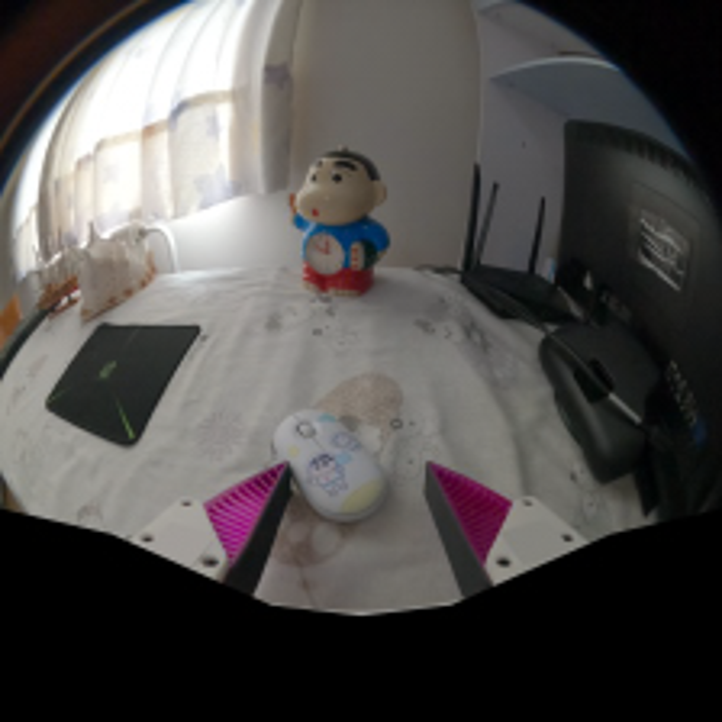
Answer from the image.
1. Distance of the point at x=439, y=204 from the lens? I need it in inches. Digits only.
25.0
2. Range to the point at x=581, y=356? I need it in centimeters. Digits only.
24.7
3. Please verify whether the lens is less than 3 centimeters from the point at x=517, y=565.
No
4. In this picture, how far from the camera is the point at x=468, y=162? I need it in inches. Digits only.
21.7
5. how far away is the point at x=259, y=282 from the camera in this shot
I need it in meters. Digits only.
0.451
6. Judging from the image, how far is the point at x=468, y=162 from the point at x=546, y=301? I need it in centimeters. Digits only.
43.0
